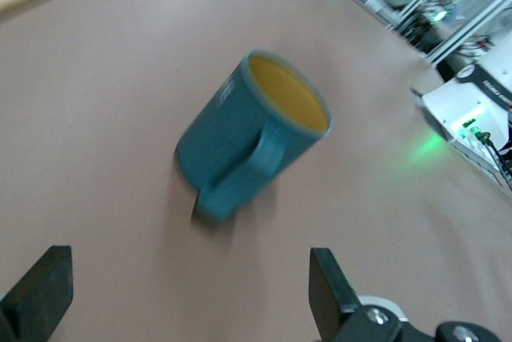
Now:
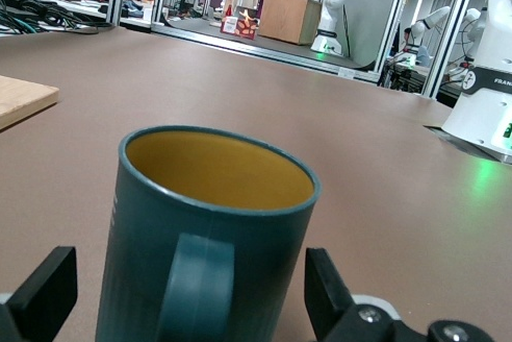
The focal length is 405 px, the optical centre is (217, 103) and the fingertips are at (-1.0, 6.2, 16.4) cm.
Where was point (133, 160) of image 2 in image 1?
[250, 66]
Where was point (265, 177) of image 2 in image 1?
[306, 103]
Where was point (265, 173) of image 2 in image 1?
[307, 101]
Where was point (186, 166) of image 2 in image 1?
[267, 78]
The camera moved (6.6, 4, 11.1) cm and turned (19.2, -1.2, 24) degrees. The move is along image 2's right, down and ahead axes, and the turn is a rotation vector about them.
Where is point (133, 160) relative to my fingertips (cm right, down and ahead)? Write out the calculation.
In image 1: (250, 66)
Lens distortion: small
With the camera's turn undone = (250, 66) rotated by (-19.2, 1.2, -24) degrees = (269, 187)
Shift in x = 269 − 133 = 136 px
Pixels from centre = 269 − 217 = 52 px
Depth = (focal length × move right − pixels from centre × move ahead) ÷ shift = (405 × 6.6 − 52 × 11.1) ÷ 136 = (2673 − 577.2) ÷ 136 = 2095.8 ÷ 136 = 15.4 cm
Right of the camera = (x − centre x) × depth ÷ focal length = (133 − 217) × 15.4 ÷ 405 = -3.2 cm
Down from the camera = (y − centre y) × depth ÷ focal length = (160 − 103) × 15.4 ÷ 405 = 2.2 cm
Offset = (right, down, depth) − fingertips = (-3.2, 2.2, 15.4) − (-1.0, 6.2, 16.4) = (-2.2, -4.0, -1.0) cm
Between the fingers? no
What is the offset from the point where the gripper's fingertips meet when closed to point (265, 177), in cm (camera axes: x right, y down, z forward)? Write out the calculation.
In image 1: (306, 103)
Lens distortion: small
With the camera's turn undone = (306, 103) rotated by (-19.2, 1.2, -24) degrees = (340, 199)
Shift in x = 340 − 265 = 75 px
Pixels from centre = 340 − 217 = 123 px
Depth = (focal length × move right − pixels from centre × move ahead) ÷ shift = (405 × 6.6 − 123 × 11.1) ÷ 75 = (2673 − 1365.3) ÷ 75 = 1307.7 ÷ 75 = 17.4 cm
Right of the camera = (x − centre x) × depth ÷ focal length = (265 − 217) × 17.4 ÷ 405 = 2.1 cm
Down from the camera = (y − centre y) × depth ÷ focal length = (177 − 103) × 17.4 ÷ 405 = 3.2 cm
Offset = (right, down, depth) − fingertips = (2.1, 3.2, 17.4) − (-1.0, 6.2, 16.4) = (3.1, -3.0, 1.0) cm
Between the fingers? no
